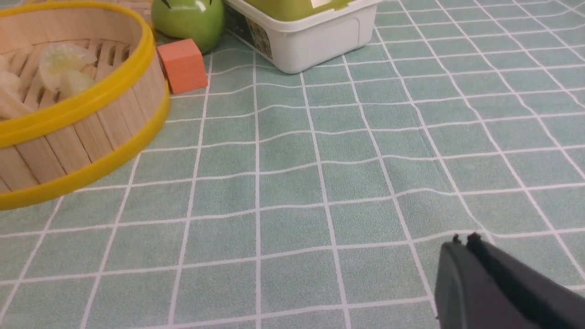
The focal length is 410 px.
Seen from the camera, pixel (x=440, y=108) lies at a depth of 14.4 in.
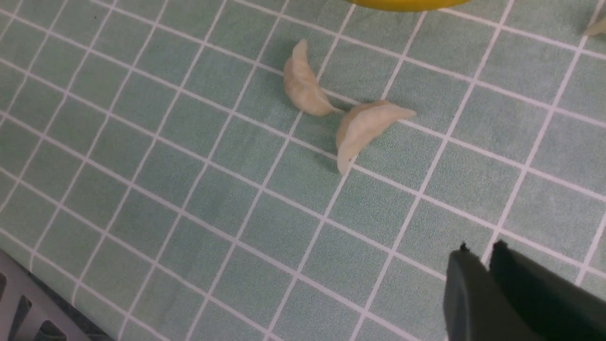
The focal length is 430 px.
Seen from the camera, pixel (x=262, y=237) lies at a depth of 11.4 in.
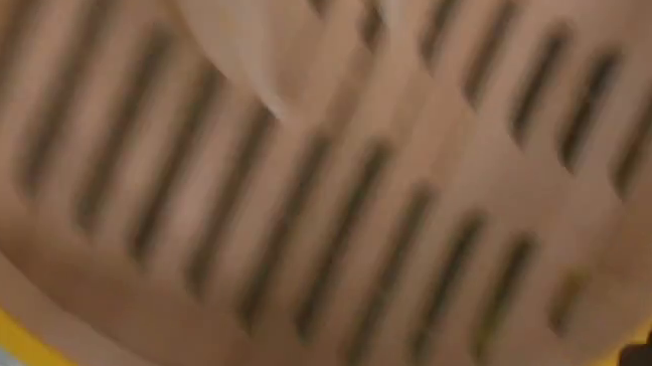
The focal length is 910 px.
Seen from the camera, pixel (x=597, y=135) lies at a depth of 8.8 in.
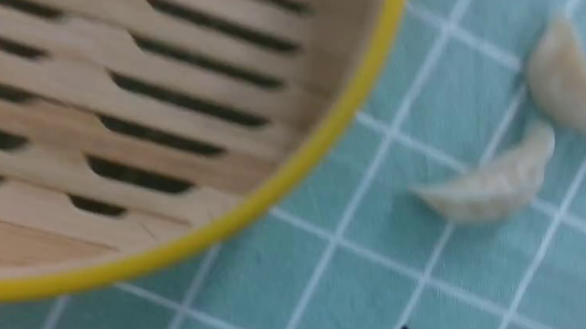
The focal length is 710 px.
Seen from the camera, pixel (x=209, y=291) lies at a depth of 10.7 in.
